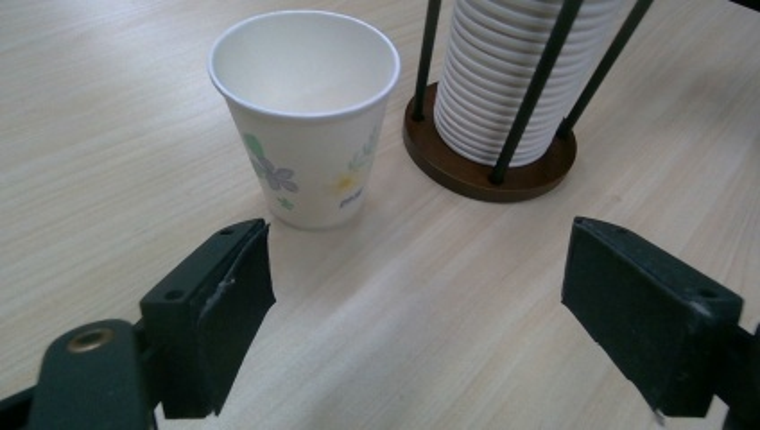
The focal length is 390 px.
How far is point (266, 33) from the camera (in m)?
0.166
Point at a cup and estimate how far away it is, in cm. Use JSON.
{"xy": [305, 67], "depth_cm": 18.3}
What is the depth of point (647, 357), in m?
0.070
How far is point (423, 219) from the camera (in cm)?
20.9
